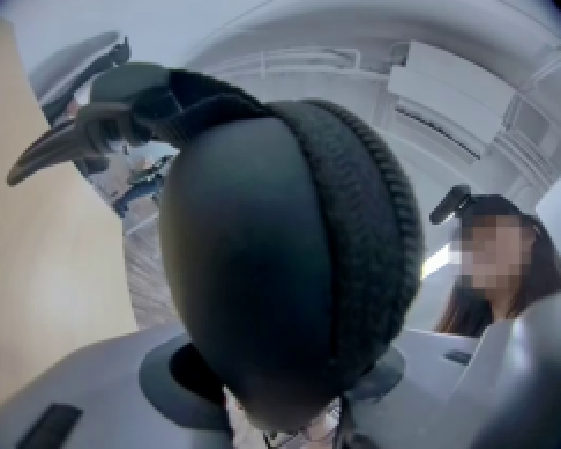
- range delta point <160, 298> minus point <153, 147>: -191 centimetres.
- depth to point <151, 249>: 231 centimetres.
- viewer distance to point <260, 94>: 327 centimetres.
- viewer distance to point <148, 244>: 230 centimetres.
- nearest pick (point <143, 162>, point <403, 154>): Point <403, 154>.
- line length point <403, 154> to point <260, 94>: 343 centimetres.
